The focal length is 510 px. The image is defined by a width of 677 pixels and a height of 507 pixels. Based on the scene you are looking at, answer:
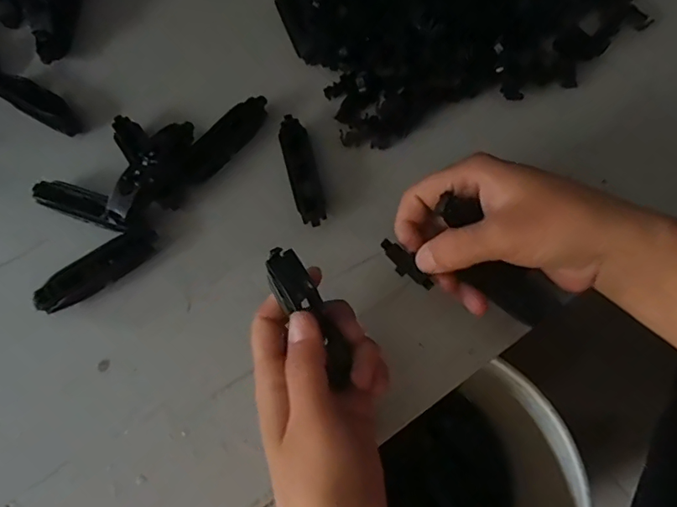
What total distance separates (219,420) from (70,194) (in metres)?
0.178

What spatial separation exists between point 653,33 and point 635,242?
0.236m

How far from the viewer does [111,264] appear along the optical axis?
329 millimetres

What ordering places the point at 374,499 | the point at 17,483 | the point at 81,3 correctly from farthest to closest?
the point at 81,3 > the point at 17,483 > the point at 374,499

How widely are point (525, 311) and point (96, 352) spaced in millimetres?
259

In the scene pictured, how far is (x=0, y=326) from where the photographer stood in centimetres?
32.6

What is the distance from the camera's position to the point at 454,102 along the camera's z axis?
14.30 inches

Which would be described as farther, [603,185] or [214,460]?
[603,185]

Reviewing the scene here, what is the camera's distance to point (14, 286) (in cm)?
33.4

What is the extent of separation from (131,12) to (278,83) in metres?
0.151

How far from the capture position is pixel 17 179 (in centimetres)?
35.9

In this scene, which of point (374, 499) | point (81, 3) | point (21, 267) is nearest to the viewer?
point (374, 499)

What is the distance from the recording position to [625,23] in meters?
0.382

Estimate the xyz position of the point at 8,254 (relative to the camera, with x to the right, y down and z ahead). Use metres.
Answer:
(-0.219, 0.001, 0.341)

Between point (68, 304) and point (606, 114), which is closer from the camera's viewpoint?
point (68, 304)

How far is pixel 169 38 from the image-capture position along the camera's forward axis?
0.411 m

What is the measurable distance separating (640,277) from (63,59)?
0.420 metres

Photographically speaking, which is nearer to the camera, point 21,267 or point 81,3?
point 21,267

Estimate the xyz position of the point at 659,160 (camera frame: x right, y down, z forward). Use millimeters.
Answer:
(218, -63, 345)

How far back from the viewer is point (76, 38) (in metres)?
0.402

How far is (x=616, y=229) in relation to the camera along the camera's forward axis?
236 mm

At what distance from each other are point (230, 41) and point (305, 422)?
0.307 meters

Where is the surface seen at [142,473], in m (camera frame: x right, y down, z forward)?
(-0.114, 0.127, 0.295)
